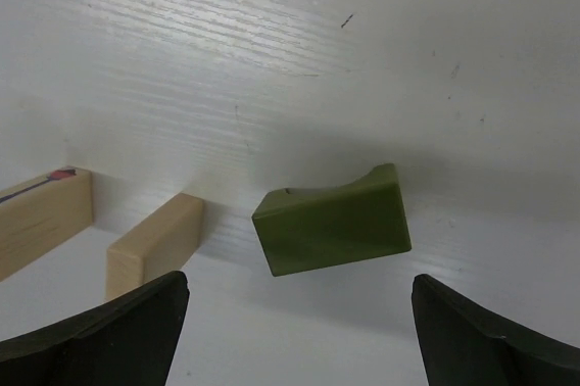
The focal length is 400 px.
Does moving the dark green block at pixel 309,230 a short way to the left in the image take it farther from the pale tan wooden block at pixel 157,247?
No.
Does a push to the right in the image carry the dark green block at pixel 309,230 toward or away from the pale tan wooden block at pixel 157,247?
Away from.
